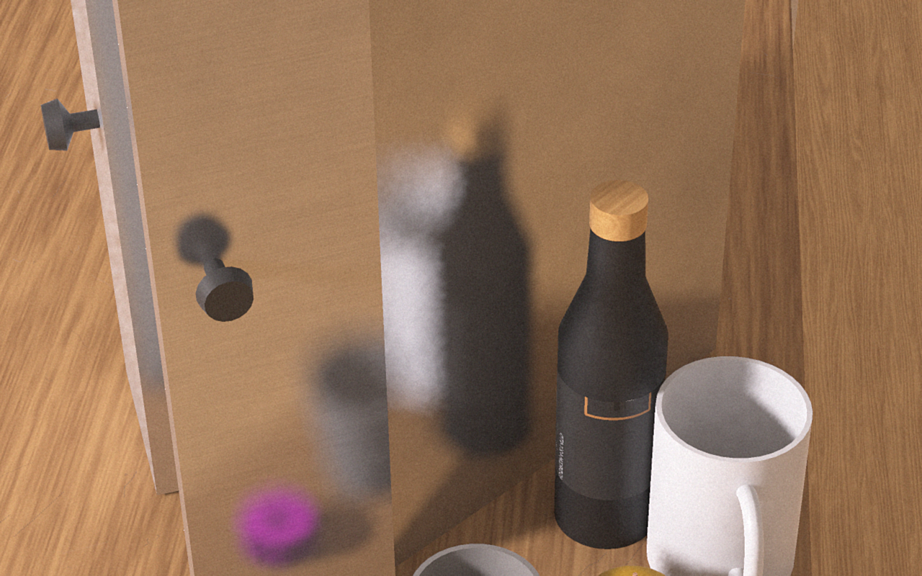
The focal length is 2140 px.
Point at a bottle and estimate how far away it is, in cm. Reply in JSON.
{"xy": [609, 379], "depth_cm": 114.5}
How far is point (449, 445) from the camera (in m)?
1.20
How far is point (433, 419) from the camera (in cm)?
117.7
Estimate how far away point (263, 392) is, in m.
1.09
